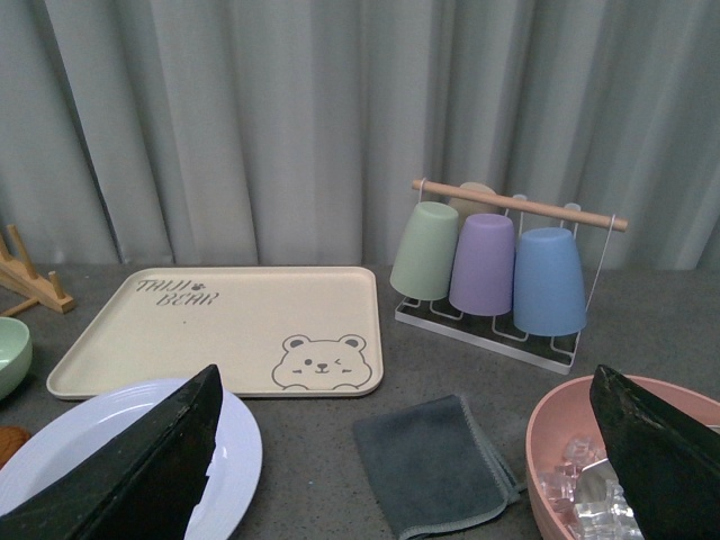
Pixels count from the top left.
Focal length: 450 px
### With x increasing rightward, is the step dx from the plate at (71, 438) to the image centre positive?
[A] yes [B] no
A

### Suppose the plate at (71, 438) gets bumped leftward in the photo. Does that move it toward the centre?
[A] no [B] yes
A

